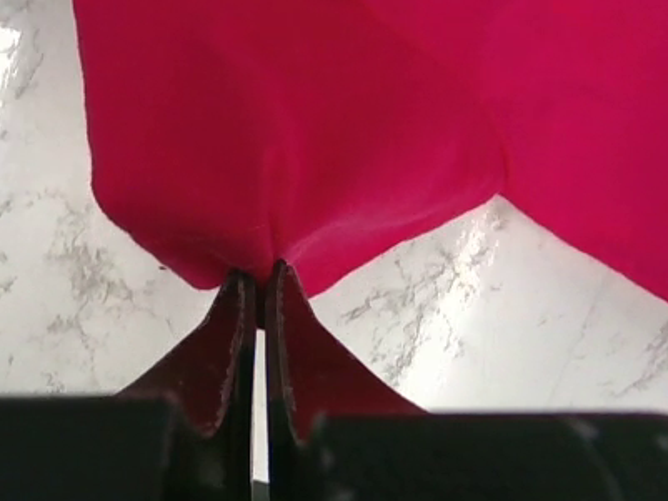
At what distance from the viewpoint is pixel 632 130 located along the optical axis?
34.6cm

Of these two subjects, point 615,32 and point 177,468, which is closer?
point 177,468

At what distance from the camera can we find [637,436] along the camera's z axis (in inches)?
1.39

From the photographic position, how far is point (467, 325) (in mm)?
353

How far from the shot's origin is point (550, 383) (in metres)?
0.381

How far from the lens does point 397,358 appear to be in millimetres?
343

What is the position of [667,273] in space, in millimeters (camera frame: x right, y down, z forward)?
(181, 12, 376)

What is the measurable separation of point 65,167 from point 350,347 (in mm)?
162

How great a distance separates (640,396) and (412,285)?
0.170 meters

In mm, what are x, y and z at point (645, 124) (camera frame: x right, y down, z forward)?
(159, -66, 347)

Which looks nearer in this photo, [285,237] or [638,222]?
[285,237]

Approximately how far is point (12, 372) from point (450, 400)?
8.67 inches

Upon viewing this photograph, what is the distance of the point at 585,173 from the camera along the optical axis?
343mm

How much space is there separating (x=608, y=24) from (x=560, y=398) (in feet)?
0.668

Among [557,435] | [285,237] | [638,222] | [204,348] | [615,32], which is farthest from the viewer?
[638,222]

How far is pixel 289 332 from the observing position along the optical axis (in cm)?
10.5

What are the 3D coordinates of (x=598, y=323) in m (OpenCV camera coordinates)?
(0.146, 0.040, 0.382)

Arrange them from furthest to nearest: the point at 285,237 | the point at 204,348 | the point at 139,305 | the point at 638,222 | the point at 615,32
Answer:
the point at 638,222
the point at 615,32
the point at 139,305
the point at 285,237
the point at 204,348

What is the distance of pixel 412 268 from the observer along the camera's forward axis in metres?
0.333

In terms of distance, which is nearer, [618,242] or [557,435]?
[557,435]

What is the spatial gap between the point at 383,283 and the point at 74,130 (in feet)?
0.536

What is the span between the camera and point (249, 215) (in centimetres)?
16.8
